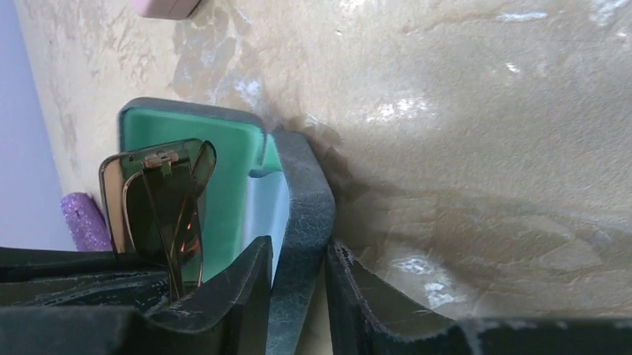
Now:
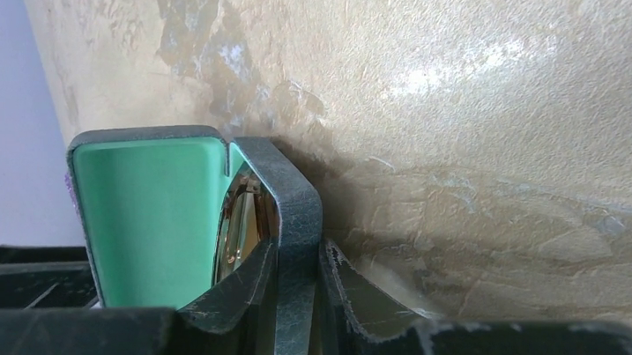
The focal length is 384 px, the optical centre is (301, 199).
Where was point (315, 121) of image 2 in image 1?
[331, 150]
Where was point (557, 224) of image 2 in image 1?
[554, 238]
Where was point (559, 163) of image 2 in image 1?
[554, 186]
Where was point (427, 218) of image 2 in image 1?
[438, 236]
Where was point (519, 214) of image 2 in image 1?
[521, 230]
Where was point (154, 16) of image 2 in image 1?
[168, 51]
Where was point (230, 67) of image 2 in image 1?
[246, 100]
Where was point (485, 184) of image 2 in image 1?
[490, 205]
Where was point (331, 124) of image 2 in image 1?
[347, 153]
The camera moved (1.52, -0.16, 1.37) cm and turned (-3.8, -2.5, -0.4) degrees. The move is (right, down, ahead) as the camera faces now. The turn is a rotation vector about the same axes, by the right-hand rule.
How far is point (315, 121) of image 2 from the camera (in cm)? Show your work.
Match in image 1: (331, 150)
Lens distortion: small
With the camera's turn undone = (331, 150) rotated by (3.8, 2.5, 0.4) degrees = (349, 124)
Disparity in x = 349 - 315 = 34 px
Pixels from centre = 349 - 301 = 48 px
Depth = (focal length × move right - pixels from centre × move ahead) / disparity = (384 × 1.52 - 48 × 1.37) / 34 = (583.68 - 65.76) / 34 = 517.92 / 34 = 15.2 cm
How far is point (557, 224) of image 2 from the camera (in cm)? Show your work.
Match in image 1: (554, 238)
Lens distortion: small
With the camera's turn undone = (554, 238) rotated by (3.8, 2.5, 0.4) degrees = (577, 215)
Disparity in x = 577 - 557 = 20 px
Pixels from centre = 577 - 301 = 276 px
Depth = (focal length × move right - pixels from centre × move ahead) / disparity = (384 × 1.52 - 276 × 1.37) / 20 = (583.68 - 378.12) / 20 = 205.56 / 20 = 10.3 cm
